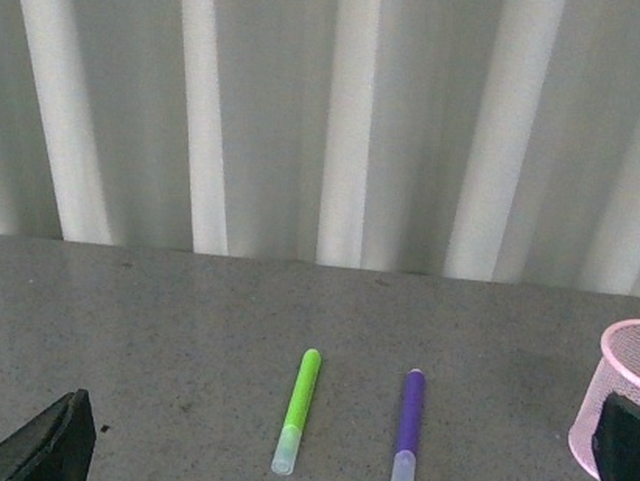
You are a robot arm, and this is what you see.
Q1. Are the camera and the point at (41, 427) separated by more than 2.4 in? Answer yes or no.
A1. yes

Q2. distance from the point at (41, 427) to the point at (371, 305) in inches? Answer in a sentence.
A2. It's about 22.3 in.

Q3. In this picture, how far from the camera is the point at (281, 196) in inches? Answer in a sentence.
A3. The point at (281, 196) sits about 27.8 in away.

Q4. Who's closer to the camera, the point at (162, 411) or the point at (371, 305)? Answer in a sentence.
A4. That would be the point at (162, 411).

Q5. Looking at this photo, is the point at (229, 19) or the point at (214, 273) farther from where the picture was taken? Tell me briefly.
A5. The point at (214, 273), I'd say.

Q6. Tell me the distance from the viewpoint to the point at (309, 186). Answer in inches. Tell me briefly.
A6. Roughly 27.2 in from the viewpoint.

